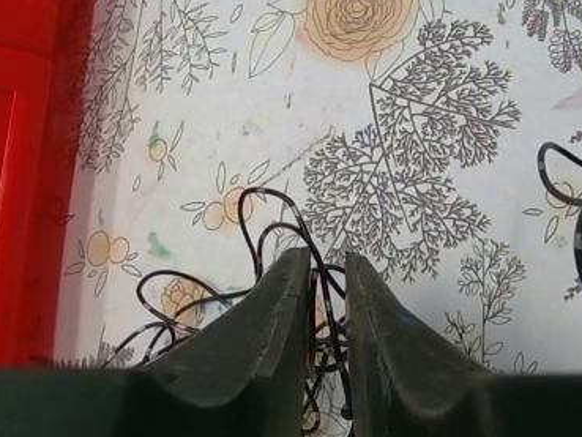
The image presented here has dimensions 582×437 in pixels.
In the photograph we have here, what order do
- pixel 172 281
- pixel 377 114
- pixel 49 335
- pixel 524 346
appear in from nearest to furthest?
pixel 524 346, pixel 377 114, pixel 172 281, pixel 49 335

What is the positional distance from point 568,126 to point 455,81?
0.118 ft

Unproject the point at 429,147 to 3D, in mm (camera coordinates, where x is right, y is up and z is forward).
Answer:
(42, 21, 183)

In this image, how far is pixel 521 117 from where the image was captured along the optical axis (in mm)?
172

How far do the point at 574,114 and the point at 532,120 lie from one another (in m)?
0.011

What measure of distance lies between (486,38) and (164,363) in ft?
0.469

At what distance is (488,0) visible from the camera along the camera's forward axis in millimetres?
181

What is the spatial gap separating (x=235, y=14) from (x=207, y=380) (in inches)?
6.93

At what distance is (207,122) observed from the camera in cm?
22.2

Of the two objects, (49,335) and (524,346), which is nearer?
(524,346)

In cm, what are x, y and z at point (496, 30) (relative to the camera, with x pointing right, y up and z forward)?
(6.1, 5.6, 17.9)

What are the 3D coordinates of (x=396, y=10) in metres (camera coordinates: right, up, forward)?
(0.034, 0.067, 0.195)

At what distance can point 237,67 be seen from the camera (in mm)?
220

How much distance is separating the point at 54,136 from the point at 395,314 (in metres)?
0.197

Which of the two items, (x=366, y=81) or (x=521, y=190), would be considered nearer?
(x=521, y=190)

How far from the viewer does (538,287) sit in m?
0.163

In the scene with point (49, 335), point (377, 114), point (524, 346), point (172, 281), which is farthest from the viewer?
point (49, 335)

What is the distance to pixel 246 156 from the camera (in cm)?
21.2

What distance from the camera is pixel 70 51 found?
0.259m

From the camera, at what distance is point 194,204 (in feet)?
0.716

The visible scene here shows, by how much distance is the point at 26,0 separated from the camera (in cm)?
22.2

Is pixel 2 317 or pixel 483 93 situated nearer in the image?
pixel 483 93

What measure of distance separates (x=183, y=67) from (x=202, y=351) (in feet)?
0.538
